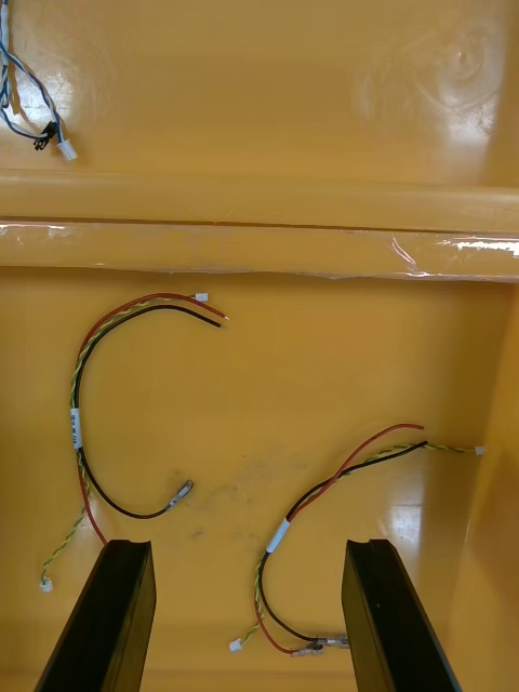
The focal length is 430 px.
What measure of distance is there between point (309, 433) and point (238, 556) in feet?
0.299

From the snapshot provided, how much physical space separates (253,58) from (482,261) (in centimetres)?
13.1

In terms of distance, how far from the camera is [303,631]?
27.3 centimetres

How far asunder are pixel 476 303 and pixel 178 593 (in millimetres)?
242

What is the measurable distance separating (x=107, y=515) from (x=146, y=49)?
0.240m

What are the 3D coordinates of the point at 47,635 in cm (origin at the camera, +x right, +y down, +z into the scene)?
(-13.1, 18.6, 27.1)

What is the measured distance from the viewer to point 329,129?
0.195 meters

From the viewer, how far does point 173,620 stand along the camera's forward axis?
0.269 meters

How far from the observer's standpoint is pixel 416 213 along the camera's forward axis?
0.143m

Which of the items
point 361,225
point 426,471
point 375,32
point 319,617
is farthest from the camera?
point 319,617

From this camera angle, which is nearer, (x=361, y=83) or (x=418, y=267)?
(x=418, y=267)

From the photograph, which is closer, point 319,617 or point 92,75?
point 92,75

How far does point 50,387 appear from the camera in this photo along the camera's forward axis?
226 mm

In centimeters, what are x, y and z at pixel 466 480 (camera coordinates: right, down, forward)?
(12.5, 7.8, 24.5)

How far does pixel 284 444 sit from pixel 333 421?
0.098 feet

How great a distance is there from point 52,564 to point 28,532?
26 millimetres

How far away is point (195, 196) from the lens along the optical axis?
14.1 centimetres

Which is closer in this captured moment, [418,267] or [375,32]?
[418,267]

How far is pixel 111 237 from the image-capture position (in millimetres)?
144

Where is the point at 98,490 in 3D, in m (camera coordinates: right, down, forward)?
(-0.086, 0.083, 0.242)

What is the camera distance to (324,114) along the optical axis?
19.3 cm

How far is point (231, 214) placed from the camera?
0.469ft

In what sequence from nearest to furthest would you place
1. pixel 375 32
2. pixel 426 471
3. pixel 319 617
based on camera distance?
pixel 375 32 → pixel 426 471 → pixel 319 617
